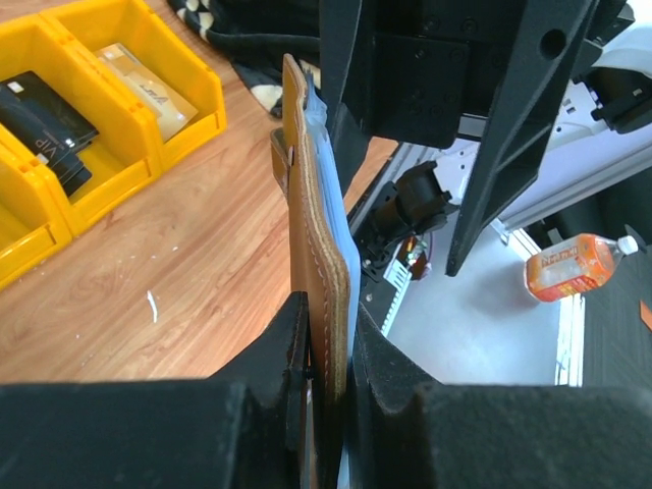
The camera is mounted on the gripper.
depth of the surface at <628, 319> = 3.263 m
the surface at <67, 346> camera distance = 0.393 m
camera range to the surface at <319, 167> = 0.117 m
